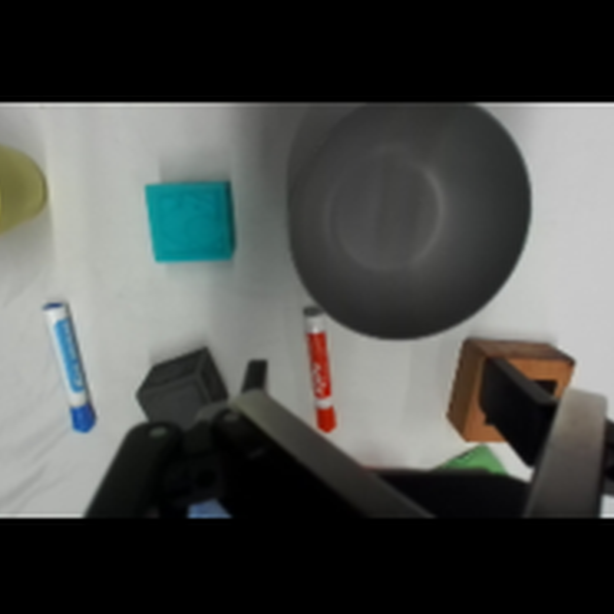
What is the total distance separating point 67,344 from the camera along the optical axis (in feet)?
1.118

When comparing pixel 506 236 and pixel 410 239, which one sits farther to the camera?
pixel 410 239

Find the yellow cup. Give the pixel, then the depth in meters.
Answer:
(18, 186), 0.269 meters

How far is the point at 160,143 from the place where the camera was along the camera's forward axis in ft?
1.030

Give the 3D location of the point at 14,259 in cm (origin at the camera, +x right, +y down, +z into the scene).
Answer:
(-24.5, -4.0, 32.8)

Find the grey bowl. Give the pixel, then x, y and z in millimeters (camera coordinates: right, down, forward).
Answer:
[407,219], at (86, -75, 348)

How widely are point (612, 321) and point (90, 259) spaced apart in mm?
490

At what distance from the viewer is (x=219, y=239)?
29.1cm

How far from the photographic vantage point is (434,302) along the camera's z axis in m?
0.341

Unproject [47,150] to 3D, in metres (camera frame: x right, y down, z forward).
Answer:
(-0.202, -0.122, 0.307)

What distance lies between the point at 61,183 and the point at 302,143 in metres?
0.195

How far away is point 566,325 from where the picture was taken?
0.396 m

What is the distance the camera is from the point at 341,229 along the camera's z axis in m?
0.344

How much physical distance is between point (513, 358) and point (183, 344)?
0.968 ft

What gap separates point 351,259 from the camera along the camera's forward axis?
35.1 cm

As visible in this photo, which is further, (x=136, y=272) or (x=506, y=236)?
(x=136, y=272)

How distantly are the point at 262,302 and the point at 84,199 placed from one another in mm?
168

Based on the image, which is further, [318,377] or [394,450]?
[394,450]

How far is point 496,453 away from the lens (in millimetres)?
433
